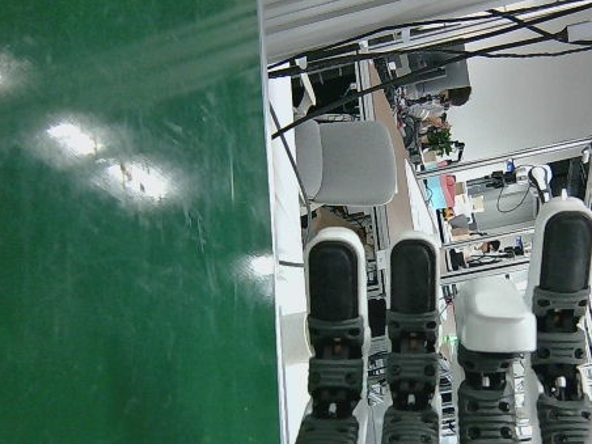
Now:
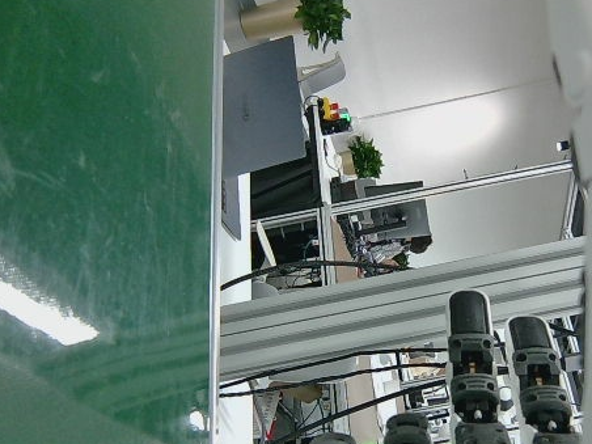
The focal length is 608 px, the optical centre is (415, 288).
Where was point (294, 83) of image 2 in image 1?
out of view
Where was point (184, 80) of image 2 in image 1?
out of view
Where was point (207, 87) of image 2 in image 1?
out of view
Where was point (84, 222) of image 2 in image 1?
out of view
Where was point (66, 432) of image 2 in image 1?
out of view
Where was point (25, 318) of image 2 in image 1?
out of view
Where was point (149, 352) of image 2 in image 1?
out of view
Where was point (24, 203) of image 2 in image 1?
out of view
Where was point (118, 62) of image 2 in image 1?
out of view
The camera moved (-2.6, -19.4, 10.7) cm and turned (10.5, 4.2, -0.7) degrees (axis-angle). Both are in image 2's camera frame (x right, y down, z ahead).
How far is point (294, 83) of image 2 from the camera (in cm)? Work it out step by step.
In image 1: out of view, so can't triangulate
Depth ≈ 118.2 cm
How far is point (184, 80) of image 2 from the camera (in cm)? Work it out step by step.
In image 1: out of view, so can't triangulate
Depth ≈ 39.0 cm
